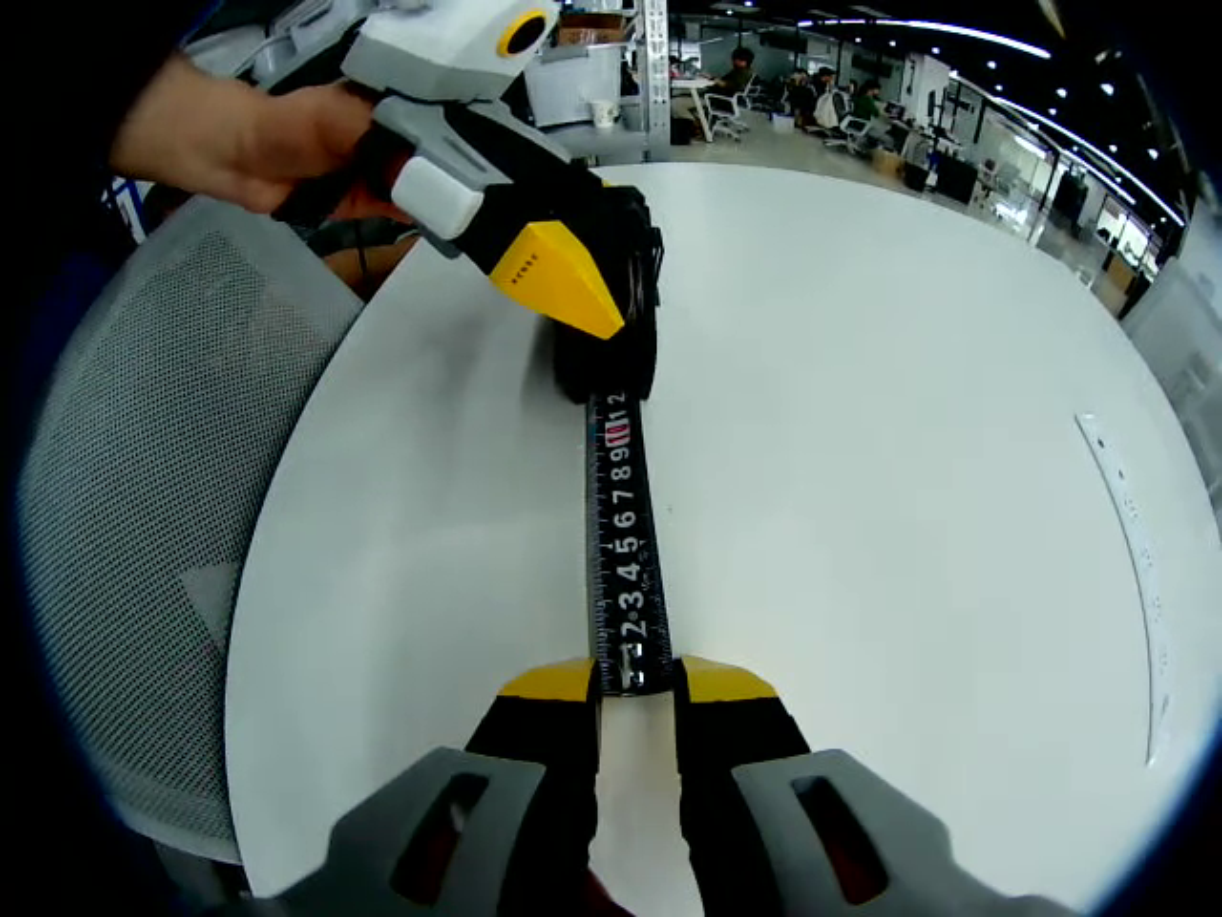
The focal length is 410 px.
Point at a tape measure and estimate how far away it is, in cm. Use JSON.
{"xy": [631, 631], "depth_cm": 11.8}
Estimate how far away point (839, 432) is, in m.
0.17
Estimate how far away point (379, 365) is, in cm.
22.3
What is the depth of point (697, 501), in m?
0.16
